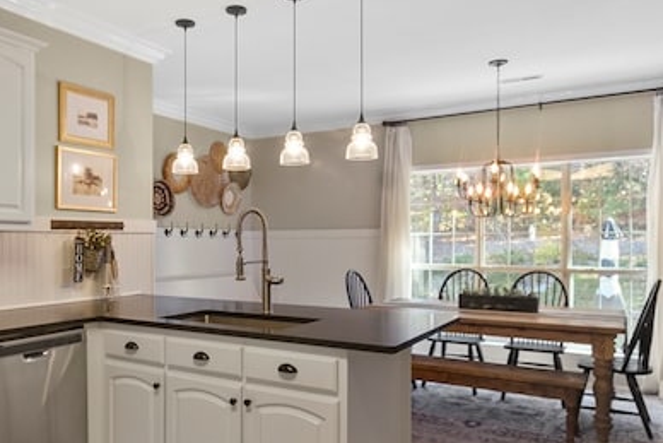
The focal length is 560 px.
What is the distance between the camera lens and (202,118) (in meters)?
5.89

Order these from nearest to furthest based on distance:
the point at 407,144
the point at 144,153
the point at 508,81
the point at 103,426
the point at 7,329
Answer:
the point at 7,329 < the point at 103,426 < the point at 144,153 < the point at 508,81 < the point at 407,144

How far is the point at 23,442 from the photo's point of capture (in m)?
2.33

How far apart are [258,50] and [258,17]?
0.60 metres

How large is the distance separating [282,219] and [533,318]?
11.2 ft

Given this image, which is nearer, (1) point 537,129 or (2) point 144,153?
(2) point 144,153

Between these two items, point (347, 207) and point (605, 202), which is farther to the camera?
point (347, 207)

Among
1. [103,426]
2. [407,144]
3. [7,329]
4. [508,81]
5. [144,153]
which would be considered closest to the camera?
[7,329]

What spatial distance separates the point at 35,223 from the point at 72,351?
0.87m

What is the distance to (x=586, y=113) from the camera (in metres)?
5.37

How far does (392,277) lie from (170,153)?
2.58 m

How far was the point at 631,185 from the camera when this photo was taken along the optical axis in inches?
210

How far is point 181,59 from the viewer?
4.10 m

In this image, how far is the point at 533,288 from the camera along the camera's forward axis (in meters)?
5.41

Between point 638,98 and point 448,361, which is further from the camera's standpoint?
point 638,98

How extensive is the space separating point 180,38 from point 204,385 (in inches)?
92.1

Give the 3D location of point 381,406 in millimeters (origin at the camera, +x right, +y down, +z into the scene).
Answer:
(203, 791, 2476)

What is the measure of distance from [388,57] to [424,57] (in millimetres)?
262

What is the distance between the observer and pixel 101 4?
3.06 m

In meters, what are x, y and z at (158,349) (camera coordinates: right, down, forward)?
(-0.82, 0.60, 2.56)

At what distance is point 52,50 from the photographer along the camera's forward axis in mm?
3105

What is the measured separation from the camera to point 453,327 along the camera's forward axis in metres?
4.05

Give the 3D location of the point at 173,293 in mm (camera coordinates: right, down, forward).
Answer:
(-1557, 705, 5369)
